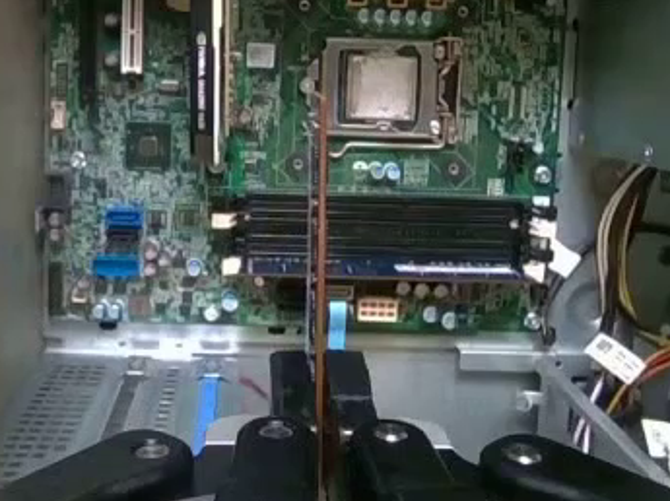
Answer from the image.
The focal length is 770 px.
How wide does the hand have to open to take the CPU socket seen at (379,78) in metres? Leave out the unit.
0.051
